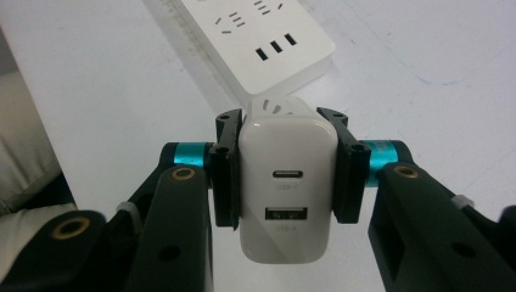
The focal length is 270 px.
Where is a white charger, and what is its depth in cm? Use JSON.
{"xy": [287, 140], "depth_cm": 8.9}
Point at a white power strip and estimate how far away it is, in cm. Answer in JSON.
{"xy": [269, 46], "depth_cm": 21.4}
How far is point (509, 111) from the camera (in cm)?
23.5
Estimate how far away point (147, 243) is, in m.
0.053
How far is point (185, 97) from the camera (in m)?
0.230
